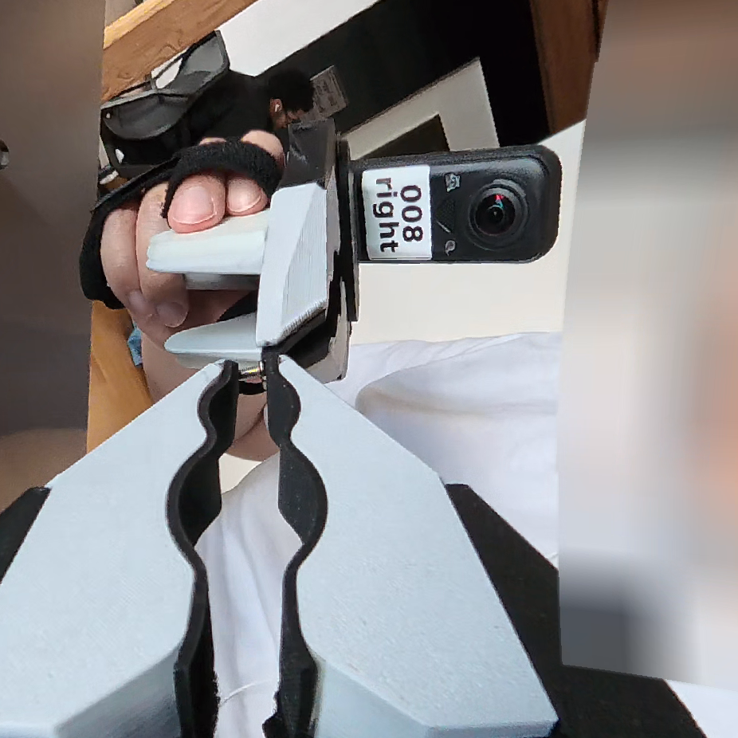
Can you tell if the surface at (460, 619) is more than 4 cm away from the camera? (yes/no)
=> Yes
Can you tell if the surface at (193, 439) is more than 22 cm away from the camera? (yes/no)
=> No
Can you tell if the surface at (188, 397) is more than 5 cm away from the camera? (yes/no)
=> Yes
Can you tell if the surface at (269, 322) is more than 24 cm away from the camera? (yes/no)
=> No
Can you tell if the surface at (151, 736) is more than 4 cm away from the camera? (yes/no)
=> Yes
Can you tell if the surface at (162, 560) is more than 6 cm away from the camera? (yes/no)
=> Yes
